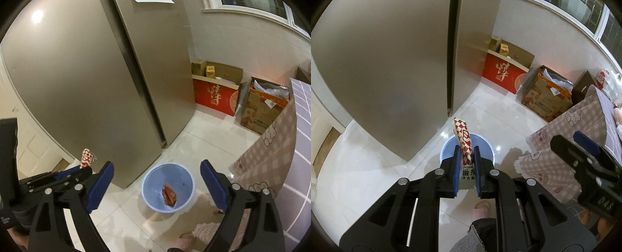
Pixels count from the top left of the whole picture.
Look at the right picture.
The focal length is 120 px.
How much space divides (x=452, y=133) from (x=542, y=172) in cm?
65.3

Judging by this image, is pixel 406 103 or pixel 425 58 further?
pixel 406 103

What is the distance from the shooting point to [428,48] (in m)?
0.333

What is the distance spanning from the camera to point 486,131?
889 mm

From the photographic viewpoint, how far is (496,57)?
36.82 inches

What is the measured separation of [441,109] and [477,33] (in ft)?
1.571

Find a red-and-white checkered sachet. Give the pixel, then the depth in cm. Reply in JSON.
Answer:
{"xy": [463, 135], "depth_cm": 12.1}

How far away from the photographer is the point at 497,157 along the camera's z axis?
78.8cm

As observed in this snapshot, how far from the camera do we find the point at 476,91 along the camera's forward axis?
1.084m

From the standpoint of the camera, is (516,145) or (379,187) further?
(516,145)

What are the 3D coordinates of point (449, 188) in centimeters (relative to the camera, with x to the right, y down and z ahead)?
(-1.1, 4.4, 6.7)

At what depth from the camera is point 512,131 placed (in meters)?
0.912

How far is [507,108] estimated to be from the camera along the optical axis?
3.369 feet

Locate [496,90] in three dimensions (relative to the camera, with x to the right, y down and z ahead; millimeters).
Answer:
(286, -291, 1131)

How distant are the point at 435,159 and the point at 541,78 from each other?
99.7 centimetres

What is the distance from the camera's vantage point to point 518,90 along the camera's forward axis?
118.3 centimetres

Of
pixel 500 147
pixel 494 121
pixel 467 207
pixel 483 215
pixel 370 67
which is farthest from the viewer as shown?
pixel 494 121

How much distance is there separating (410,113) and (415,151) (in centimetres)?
33.1
